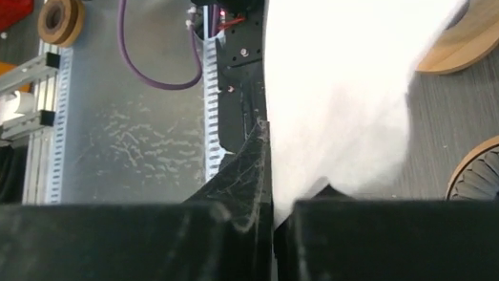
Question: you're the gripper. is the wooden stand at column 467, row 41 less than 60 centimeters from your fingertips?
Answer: Yep.

